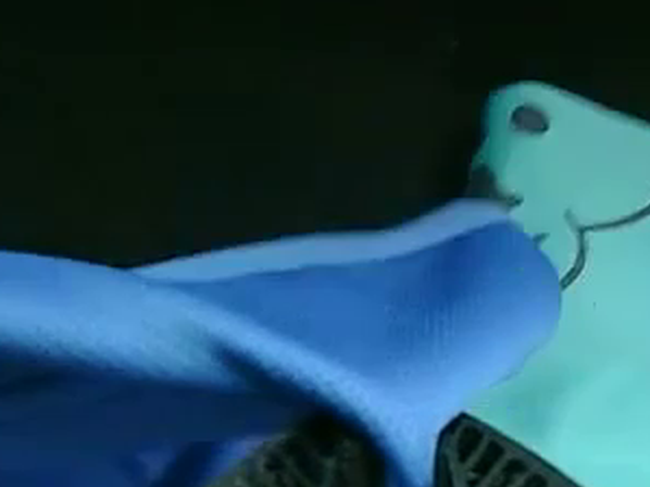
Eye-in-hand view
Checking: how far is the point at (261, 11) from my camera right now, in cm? 32.2cm
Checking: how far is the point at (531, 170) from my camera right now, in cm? 29.2cm
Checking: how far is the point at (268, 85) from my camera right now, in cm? 31.5cm
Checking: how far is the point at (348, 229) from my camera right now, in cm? 30.5cm
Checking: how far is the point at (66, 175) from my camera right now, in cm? 30.4cm
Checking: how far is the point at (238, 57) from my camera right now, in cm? 31.7cm
